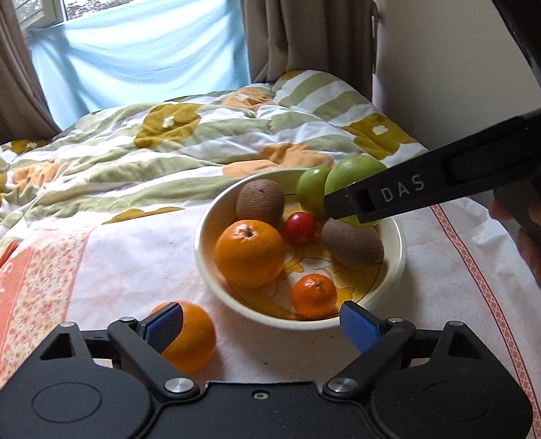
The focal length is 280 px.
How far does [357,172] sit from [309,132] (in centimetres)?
63.5

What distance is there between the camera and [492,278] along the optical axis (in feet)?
0.787

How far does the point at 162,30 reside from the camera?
1.093 meters

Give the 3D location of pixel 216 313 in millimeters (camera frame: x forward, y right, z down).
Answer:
(238, -49, 85)

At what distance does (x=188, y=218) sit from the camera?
33.4 centimetres

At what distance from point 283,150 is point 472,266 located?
0.594 m

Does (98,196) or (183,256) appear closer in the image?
(183,256)

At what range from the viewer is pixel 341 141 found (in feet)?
2.445

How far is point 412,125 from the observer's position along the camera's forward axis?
103.7 cm

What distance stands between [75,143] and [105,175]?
518 mm

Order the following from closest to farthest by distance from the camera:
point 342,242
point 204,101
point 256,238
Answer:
1. point 256,238
2. point 342,242
3. point 204,101

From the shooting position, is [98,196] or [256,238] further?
[98,196]

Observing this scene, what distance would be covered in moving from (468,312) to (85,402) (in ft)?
1.003

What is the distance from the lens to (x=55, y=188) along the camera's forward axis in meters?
0.704

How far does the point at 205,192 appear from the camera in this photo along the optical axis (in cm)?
63.9

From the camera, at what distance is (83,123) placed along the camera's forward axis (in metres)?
1.048

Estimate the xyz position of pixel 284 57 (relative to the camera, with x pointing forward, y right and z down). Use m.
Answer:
(1.051, 0.063, -0.707)

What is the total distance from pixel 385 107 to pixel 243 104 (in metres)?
0.710

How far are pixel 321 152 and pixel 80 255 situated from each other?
0.613 meters

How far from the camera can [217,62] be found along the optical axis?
127.8 cm

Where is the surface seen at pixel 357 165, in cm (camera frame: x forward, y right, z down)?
(18.9, 6.2, -3.9)

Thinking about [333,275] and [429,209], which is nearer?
[333,275]

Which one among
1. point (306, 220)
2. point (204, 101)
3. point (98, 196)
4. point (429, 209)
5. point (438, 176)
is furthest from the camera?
point (204, 101)
